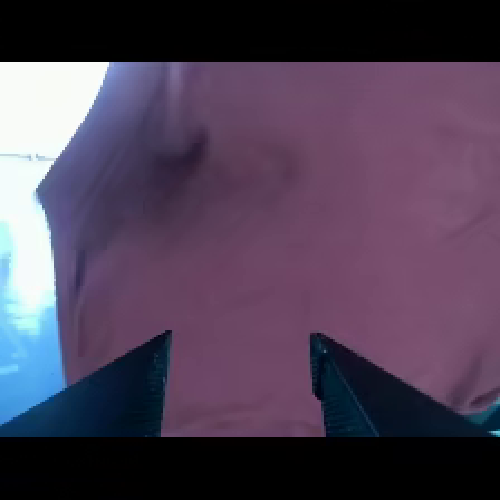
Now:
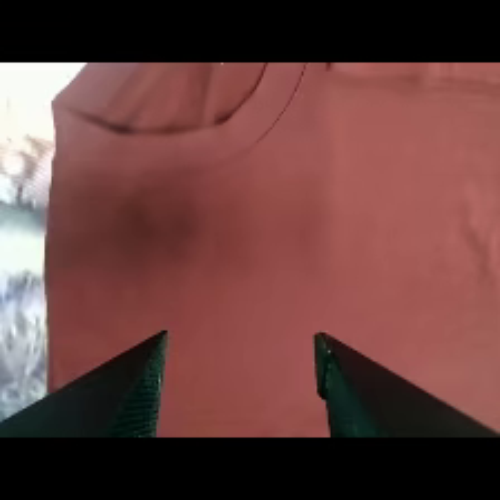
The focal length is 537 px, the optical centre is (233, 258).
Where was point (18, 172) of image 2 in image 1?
out of view
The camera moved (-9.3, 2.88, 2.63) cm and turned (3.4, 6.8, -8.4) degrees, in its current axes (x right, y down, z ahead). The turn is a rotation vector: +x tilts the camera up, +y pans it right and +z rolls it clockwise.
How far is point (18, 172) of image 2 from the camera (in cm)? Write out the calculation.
In image 1: out of view, so can't triangulate
Depth by eye ~ 24.9 cm
